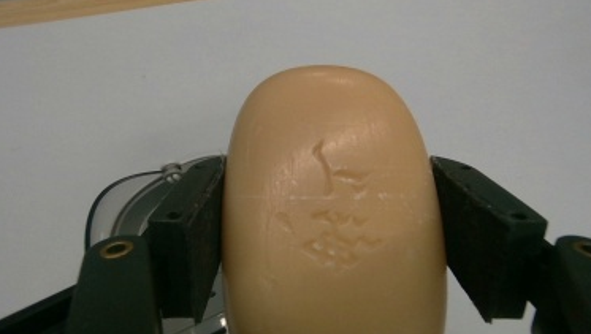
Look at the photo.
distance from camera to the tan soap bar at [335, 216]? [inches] 3 in
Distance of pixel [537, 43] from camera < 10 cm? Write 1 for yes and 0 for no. 0
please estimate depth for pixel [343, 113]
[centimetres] 8 cm
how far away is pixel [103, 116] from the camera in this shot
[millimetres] 244 mm
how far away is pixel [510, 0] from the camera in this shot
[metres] 0.37 m
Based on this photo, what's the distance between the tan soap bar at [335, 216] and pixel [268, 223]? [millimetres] 14 mm
